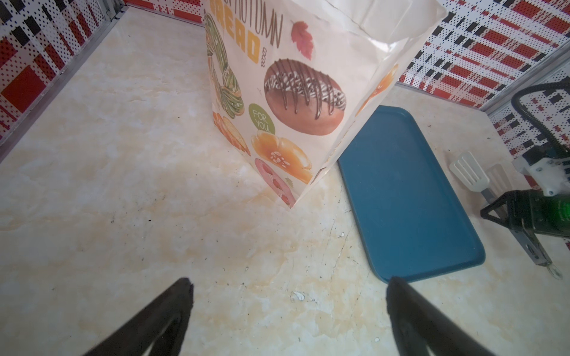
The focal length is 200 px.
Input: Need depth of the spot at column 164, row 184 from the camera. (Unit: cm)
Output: 30.7cm.
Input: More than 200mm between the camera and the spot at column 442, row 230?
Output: Yes.
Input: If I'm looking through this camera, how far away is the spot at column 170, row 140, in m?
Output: 0.342m.
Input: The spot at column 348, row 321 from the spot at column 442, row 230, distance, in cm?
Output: 26.5cm.
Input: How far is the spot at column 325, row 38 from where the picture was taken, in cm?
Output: 13.0cm.
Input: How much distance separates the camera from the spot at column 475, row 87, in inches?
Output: 26.9in.
